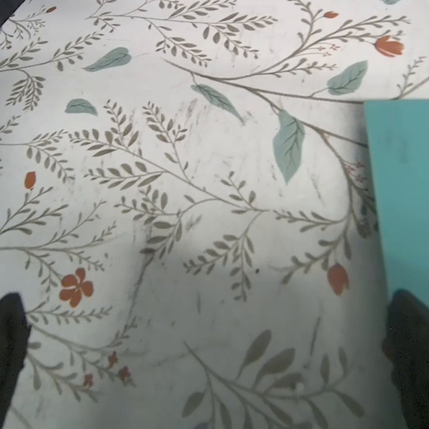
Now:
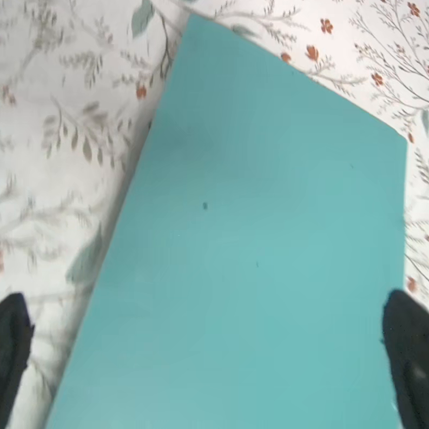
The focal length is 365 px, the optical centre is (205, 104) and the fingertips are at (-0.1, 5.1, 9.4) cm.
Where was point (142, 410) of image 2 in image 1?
out of view
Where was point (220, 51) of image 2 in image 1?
out of view
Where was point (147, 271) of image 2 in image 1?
out of view
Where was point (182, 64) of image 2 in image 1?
[390, 194]
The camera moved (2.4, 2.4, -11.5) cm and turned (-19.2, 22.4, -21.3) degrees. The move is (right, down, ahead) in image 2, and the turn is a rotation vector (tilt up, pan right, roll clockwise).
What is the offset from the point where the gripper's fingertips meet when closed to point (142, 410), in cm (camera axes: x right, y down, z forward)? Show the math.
Match in image 1: out of view, so can't triangulate
Depth ~ 21.4 cm
Right of the camera ~ -3.7 cm
Down from the camera ~ 16.8 cm
From the fingertips = (right, down, depth) - fingertips = (-3.7, 16.8, 21.4) - (-0.1, 5.1, 9.4) = (-3.6, 11.7, 12.0) cm
Between the fingers? no
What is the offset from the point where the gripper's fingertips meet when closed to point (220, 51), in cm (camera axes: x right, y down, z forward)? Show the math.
Match in image 1: out of view, so can't triangulate
Depth ~ 30.0 cm
Right of the camera ~ 1.3 cm
Down from the camera ~ -4.0 cm
From the fingertips = (right, down, depth) - fingertips = (1.3, -4.0, 30.0) - (-0.1, 5.1, 9.4) = (1.4, -9.1, 20.6) cm
Between the fingers? no
